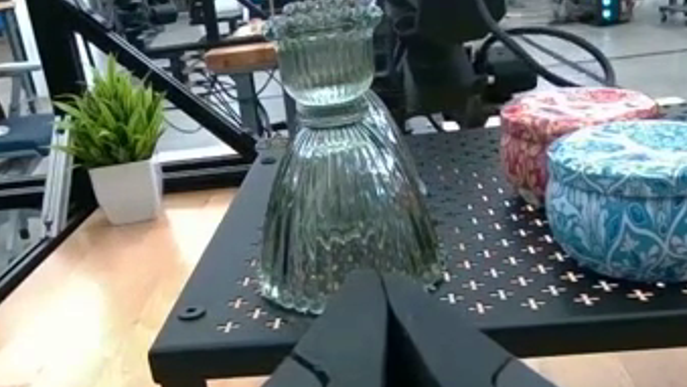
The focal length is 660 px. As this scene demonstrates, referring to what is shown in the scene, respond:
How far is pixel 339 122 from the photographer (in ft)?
0.695

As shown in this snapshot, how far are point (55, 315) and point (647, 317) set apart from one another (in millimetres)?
451

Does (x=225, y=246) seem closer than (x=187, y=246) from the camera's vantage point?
Yes

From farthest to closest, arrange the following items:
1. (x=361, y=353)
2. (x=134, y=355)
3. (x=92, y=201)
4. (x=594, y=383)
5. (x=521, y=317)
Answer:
(x=92, y=201), (x=134, y=355), (x=594, y=383), (x=521, y=317), (x=361, y=353)

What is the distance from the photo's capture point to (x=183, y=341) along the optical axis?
204 mm

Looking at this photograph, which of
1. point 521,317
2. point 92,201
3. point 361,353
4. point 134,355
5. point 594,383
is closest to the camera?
point 361,353

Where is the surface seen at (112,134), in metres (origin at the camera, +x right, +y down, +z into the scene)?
(-0.228, -0.058, 0.642)

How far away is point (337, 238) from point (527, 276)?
0.064 metres

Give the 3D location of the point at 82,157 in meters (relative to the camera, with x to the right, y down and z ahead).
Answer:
(-0.260, -0.036, 0.646)

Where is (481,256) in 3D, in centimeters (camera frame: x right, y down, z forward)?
(4.8, 2.2, 23.4)

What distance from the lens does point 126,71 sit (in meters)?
0.723

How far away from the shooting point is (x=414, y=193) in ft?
0.720

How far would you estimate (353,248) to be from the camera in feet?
0.688

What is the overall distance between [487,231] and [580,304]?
0.060 m

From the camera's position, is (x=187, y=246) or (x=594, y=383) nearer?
(x=594, y=383)

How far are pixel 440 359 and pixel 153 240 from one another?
23.38 inches

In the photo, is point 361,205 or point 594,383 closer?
point 361,205

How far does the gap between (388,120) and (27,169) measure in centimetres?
75.9

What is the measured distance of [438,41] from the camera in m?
0.500

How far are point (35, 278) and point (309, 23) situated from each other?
0.476 m

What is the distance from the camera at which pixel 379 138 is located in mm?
215

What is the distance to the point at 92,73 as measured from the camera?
722mm

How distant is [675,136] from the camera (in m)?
0.210
